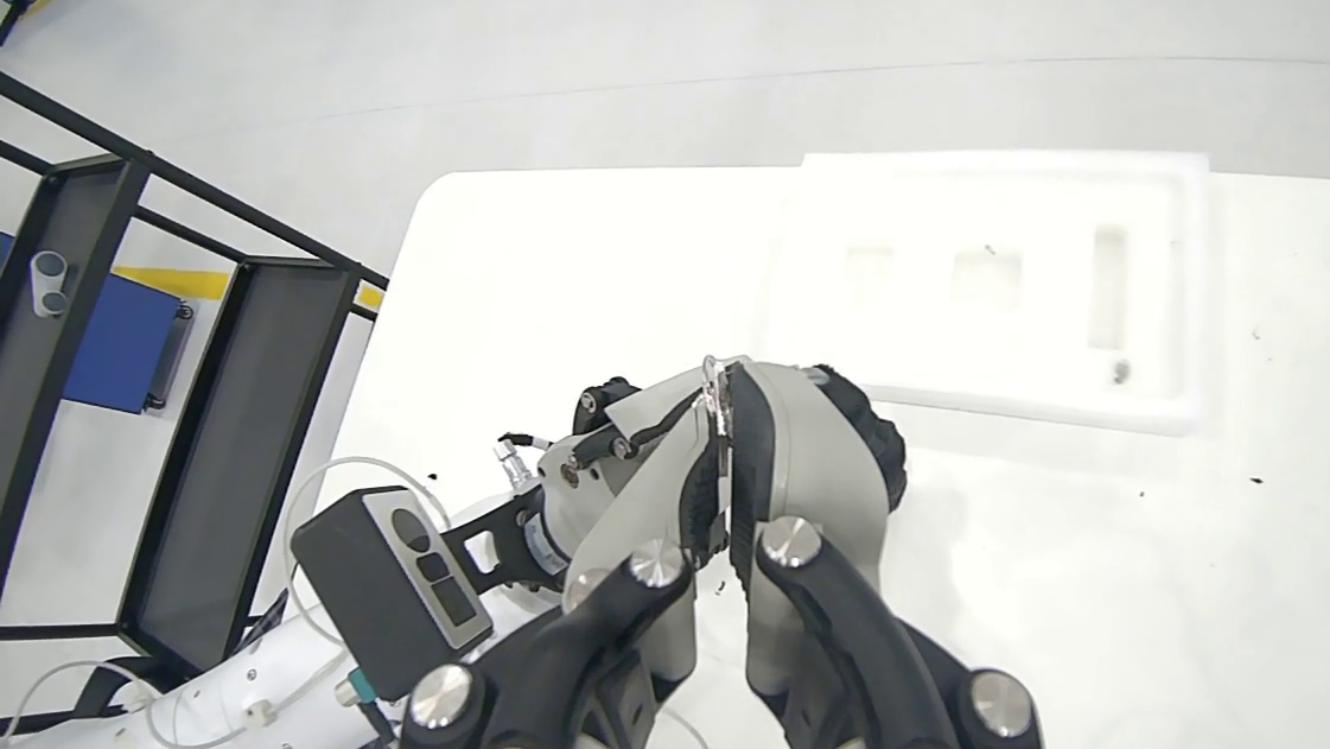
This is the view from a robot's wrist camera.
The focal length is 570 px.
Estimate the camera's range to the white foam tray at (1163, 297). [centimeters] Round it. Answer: ~39 cm
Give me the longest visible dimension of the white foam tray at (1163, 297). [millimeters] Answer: ~319 mm
